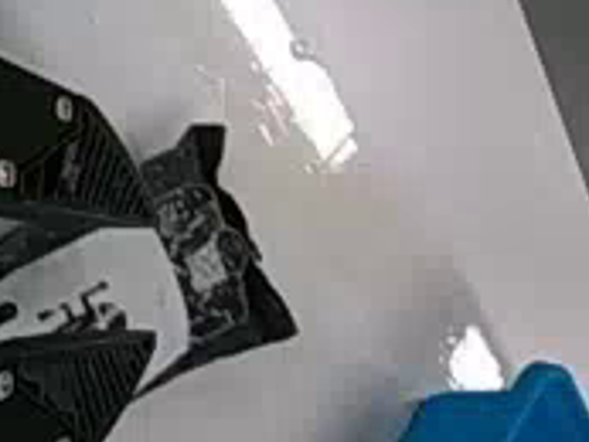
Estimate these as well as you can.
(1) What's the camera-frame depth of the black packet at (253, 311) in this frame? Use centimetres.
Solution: 27.2
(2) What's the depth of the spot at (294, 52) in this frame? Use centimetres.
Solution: 32.2
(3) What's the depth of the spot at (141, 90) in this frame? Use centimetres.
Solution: 27.7
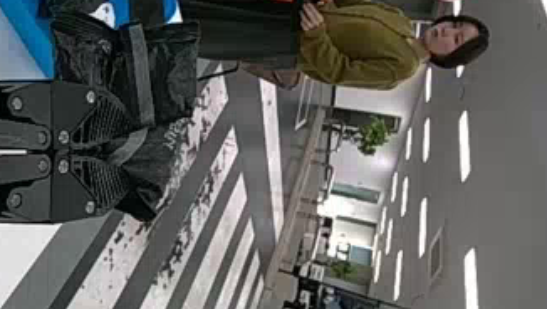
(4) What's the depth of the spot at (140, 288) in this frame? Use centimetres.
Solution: 238.9
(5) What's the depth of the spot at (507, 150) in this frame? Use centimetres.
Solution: 416.3
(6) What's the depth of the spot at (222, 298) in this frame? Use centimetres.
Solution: 424.0
